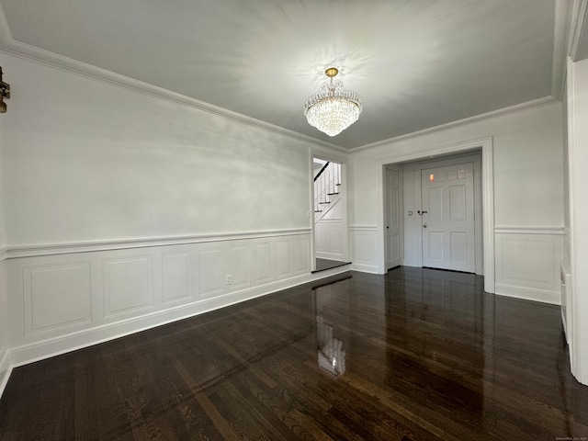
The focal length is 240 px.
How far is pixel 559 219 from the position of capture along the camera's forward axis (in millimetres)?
3186

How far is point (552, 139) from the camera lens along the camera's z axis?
10.6 ft

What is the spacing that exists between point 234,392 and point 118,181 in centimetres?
235

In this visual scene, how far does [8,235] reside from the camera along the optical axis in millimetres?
2018

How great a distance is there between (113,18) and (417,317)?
13.3ft

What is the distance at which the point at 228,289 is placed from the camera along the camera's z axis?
3.41 m

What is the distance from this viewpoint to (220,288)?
333cm

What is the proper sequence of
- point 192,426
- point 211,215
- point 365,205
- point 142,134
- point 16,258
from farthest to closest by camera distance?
point 365,205, point 211,215, point 142,134, point 16,258, point 192,426

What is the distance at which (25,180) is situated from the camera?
2.09 meters

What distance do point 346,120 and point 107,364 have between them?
3175mm

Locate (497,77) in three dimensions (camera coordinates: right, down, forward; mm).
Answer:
(2271, -1594, 2658)

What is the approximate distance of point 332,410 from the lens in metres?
1.50

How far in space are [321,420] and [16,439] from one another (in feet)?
5.69

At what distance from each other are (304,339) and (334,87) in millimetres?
2677

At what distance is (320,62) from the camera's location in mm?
2320

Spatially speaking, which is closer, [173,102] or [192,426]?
[192,426]

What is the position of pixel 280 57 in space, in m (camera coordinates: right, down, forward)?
(-0.13, -1.54, 2.24)

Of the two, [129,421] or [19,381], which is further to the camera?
[19,381]

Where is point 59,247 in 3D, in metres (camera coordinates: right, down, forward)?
(-2.18, 0.25, 2.21)

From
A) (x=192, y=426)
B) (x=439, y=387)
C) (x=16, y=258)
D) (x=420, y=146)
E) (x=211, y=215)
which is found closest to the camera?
(x=192, y=426)

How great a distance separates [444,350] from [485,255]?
93.4 inches

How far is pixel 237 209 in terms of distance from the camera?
3572 millimetres

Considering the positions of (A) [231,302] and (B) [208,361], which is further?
(A) [231,302]
